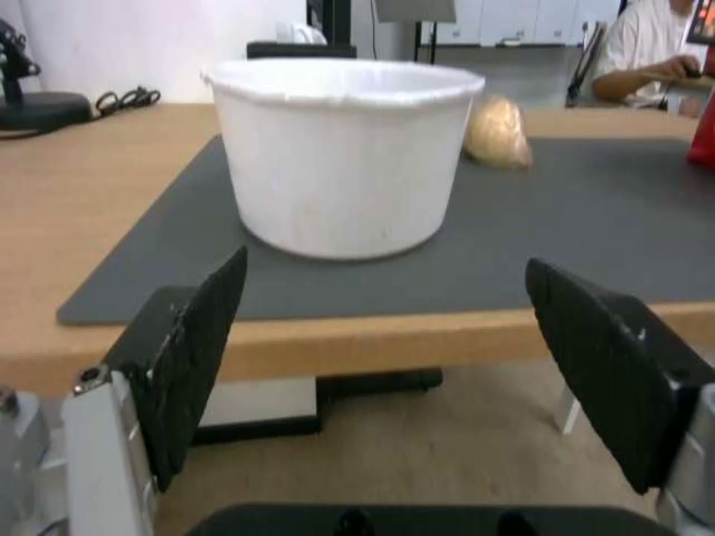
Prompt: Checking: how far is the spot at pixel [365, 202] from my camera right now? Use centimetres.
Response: 26.4 centimetres

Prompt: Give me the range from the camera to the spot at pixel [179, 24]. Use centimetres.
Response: 73.1 centimetres

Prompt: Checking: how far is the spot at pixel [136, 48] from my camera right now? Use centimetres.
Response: 73.6 centimetres

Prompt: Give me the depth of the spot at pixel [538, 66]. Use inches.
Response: 120.9 inches

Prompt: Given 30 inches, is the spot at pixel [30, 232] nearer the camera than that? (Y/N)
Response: Y

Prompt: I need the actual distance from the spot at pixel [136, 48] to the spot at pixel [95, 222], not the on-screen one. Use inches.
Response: 21.7 inches

